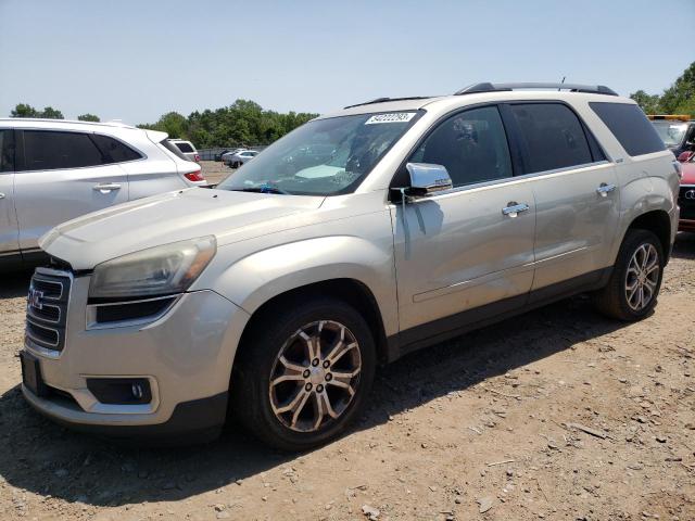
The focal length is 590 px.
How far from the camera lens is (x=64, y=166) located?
6039 mm

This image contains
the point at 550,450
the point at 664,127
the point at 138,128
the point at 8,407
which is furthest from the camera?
the point at 664,127

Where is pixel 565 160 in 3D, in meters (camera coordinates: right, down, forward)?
(1.53, -0.70, 4.13)

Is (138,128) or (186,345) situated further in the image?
(138,128)

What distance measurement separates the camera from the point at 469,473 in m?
2.78

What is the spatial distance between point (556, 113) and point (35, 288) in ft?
11.6

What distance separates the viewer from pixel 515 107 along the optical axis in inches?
156

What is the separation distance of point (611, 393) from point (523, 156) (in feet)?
5.22

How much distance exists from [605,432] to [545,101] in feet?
7.61

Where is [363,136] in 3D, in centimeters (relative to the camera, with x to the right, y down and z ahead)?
(10, -76, 361)

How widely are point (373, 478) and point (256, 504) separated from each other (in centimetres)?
55

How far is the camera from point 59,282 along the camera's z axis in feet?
8.93

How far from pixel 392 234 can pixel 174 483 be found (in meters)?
1.62

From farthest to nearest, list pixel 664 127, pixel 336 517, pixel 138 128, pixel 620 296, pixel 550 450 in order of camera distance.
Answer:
1. pixel 664 127
2. pixel 138 128
3. pixel 620 296
4. pixel 550 450
5. pixel 336 517

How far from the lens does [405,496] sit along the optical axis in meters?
2.61

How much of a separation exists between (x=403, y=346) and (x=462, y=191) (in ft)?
3.23

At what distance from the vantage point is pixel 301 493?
2658mm

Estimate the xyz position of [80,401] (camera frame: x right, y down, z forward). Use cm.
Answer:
(-120, 63, 264)

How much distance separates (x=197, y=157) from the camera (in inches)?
660

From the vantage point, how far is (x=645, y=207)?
4535mm

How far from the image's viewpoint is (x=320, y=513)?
252 centimetres

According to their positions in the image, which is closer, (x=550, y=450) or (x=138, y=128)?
(x=550, y=450)

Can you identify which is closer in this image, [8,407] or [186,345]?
[186,345]
